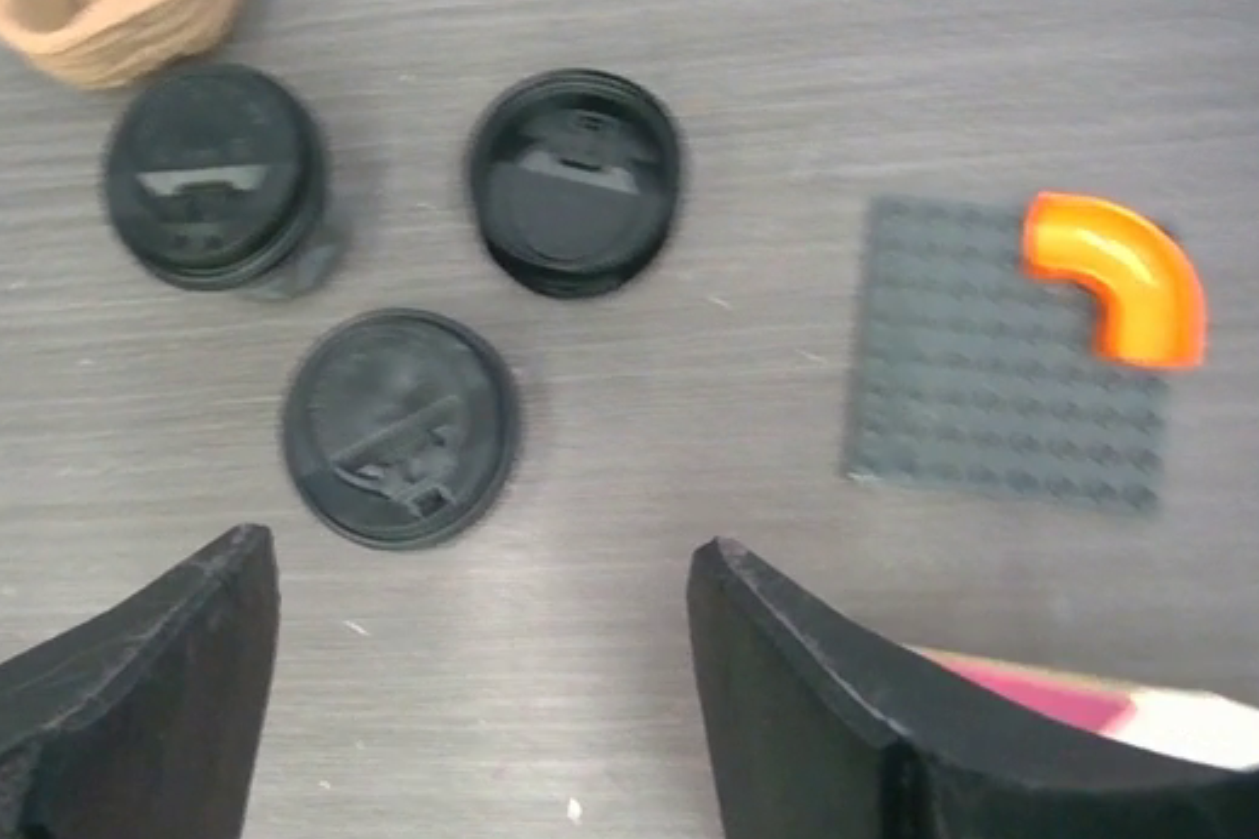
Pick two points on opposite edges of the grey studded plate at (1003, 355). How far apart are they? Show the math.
Actual span ≈ 11.7 cm
Opposite edges: (854, 336), (1134, 368)
Apparent span = √((1134 - 854)² + (368 - 336)²) = 282 px
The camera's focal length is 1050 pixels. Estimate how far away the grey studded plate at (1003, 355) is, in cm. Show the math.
Depth = focal length · actual span / apparent span = 1050 · 11.7 / 282 = 43.6 cm
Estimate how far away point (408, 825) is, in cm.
46.3
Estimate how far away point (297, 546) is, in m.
0.48
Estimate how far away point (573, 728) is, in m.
0.46
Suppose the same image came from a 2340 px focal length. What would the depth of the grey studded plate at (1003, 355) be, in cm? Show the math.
Depth = focal length · actual span / apparent span = 2340 · 11.7 / 282 = 97.1 cm
